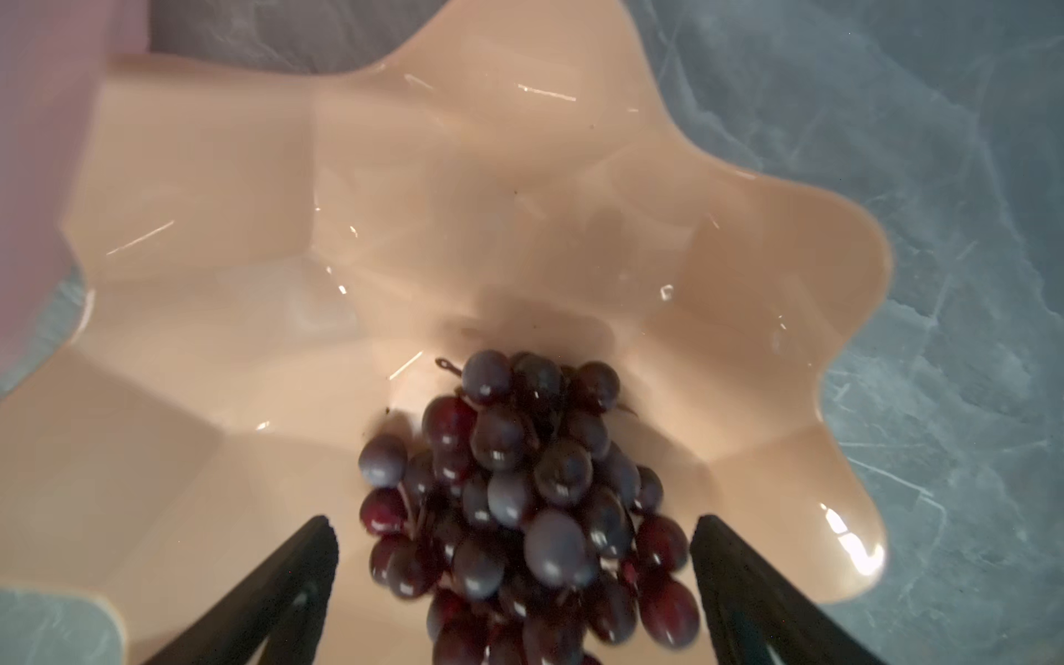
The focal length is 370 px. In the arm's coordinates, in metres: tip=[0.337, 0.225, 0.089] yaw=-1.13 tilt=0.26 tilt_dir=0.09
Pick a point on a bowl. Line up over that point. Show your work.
Bowl: at (316, 231)
Going straight down, the gripper lands at: (509, 486)
Error right in the picture ~ -0.055 m
Error up in the picture ~ 0.070 m
Picture right, in the arm's axes = (cos(yaw), sin(yaw)) = (cos(-1.13), sin(-1.13)) = (0.427, -0.904)
Picture up, in the arm's axes = (-sin(yaw), cos(yaw)) = (0.904, 0.427)
Move = error right * picture right + error up * picture up = -0.055 * (0.427, -0.904) + 0.070 * (0.904, 0.427) = (0.040, 0.080) m
New position = tip + move = (0.337, 0.225) + (0.040, 0.080) = (0.377, 0.305) m
Distance to move = sqrt(0.040**2 + 0.080**2) = 0.089 m
Lined up already (within 0.02 m)? 0.089 >= 0.02, so no
